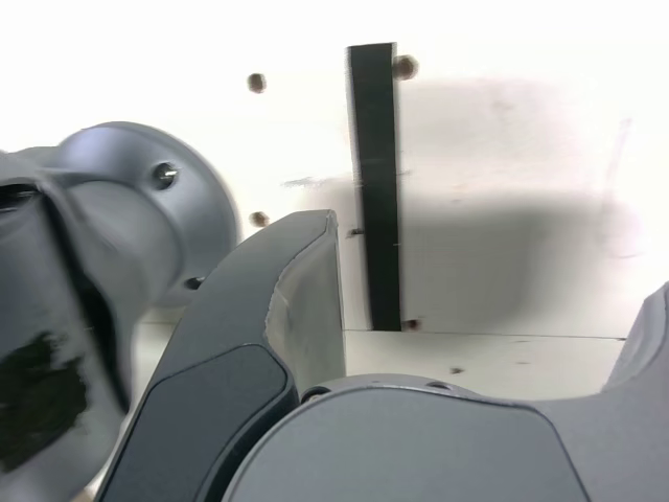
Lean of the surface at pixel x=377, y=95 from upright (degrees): 90
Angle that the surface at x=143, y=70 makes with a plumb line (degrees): 90
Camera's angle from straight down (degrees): 31
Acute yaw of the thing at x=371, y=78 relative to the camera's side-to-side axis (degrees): 84
